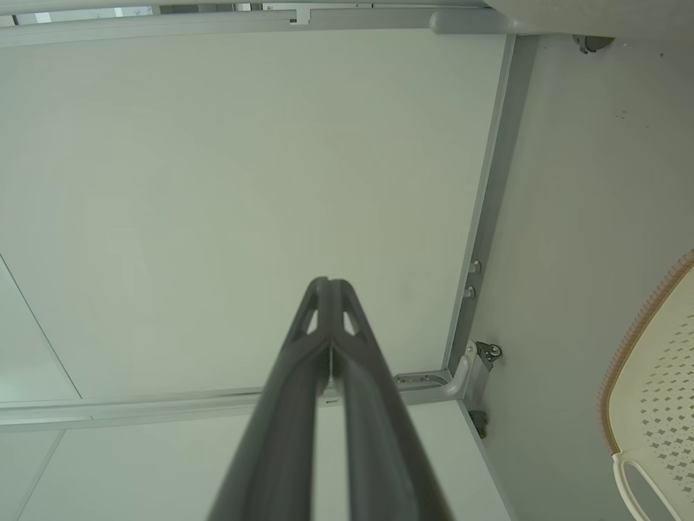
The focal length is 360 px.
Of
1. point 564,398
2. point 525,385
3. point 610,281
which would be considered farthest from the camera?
point 525,385

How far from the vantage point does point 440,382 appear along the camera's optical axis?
1.136m

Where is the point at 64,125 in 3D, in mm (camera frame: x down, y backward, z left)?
(-273, -659, 570)

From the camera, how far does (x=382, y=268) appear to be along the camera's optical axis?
3.074ft

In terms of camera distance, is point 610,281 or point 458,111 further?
point 458,111

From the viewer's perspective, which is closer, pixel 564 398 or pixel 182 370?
pixel 564 398

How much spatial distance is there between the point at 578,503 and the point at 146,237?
1.074 meters

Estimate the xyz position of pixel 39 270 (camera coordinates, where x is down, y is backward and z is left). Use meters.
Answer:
(0.026, -0.800, 0.757)

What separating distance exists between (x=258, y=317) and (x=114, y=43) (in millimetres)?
686

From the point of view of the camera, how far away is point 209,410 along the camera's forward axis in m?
1.018

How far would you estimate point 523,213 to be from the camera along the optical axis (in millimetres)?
822

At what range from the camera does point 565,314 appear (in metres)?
0.717

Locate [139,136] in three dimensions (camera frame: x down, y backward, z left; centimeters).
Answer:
(-25.6, -69.3, 42.8)

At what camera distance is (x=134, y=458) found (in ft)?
2.925

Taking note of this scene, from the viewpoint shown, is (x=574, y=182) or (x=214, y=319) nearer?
(x=574, y=182)

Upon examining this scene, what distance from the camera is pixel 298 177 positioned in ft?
2.578

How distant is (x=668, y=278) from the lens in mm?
356

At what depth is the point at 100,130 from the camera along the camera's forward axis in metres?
0.675

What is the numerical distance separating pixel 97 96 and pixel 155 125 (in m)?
0.117

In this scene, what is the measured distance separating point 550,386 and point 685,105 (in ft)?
1.829

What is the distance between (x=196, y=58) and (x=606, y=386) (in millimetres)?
821

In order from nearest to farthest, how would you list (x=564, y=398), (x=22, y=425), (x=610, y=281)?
(x=610, y=281) < (x=564, y=398) < (x=22, y=425)

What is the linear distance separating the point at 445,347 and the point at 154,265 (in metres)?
0.863
